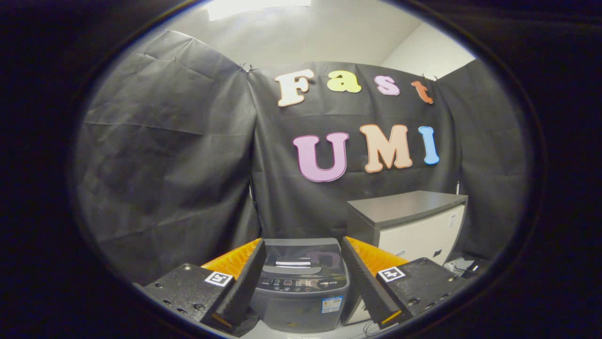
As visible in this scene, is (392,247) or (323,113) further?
(323,113)

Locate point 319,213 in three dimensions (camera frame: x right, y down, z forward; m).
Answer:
(0.080, 0.243, 0.838)

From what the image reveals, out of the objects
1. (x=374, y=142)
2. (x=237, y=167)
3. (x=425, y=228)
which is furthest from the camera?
(x=374, y=142)

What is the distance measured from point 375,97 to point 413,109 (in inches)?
11.69

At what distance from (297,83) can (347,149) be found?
0.58m

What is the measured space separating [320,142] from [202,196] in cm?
65.5

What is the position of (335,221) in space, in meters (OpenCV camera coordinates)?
(0.174, 0.294, 0.827)

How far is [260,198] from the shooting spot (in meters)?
0.78

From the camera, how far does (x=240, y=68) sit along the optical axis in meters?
0.71

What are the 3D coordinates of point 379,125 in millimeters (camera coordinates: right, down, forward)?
(435, -333, 783)

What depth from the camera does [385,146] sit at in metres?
0.77

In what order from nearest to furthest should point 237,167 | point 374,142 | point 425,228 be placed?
point 425,228 < point 237,167 < point 374,142

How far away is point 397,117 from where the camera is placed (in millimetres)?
778

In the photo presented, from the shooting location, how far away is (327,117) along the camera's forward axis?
0.81 metres

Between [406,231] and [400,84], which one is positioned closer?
[406,231]

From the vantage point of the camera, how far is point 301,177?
0.85 m

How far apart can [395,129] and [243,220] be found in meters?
1.03

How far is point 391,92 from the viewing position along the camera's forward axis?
78.8 centimetres

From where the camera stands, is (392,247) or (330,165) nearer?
(392,247)

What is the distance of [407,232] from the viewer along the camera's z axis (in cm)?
30.7

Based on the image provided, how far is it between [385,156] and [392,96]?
50.7cm

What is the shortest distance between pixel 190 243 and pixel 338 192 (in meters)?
0.77

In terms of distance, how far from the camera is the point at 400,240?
1.009ft
